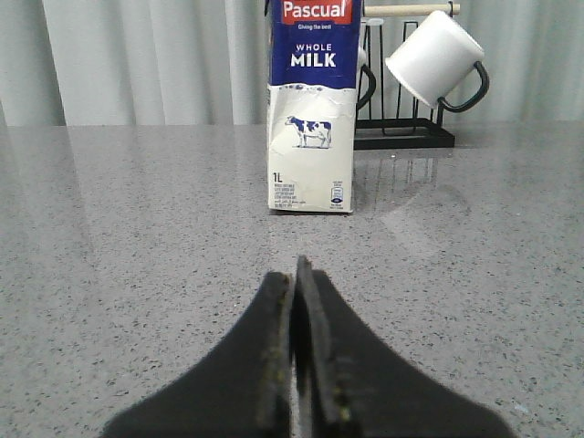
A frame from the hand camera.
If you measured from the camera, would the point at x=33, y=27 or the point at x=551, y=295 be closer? It's the point at x=551, y=295.
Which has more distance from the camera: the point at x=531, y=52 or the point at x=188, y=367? The point at x=531, y=52 is farther.
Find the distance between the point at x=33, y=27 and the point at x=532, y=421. ~845 millimeters
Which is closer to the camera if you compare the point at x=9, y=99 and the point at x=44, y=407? The point at x=44, y=407 sits closer.
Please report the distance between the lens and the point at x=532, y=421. The depth is 193 millimeters.
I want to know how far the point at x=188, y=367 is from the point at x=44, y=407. Around 66 millimeters, point to point.
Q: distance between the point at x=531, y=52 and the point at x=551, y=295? I get 589 millimeters.
